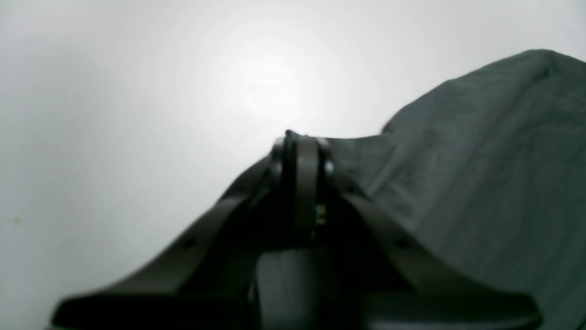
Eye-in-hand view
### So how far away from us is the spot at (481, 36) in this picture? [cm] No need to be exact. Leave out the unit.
20

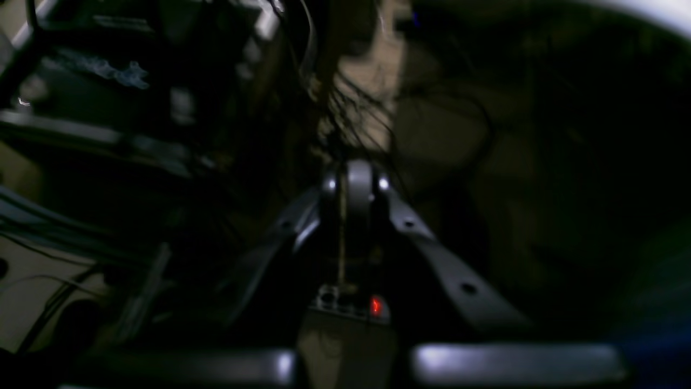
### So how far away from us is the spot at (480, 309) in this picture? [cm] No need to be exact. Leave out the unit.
6

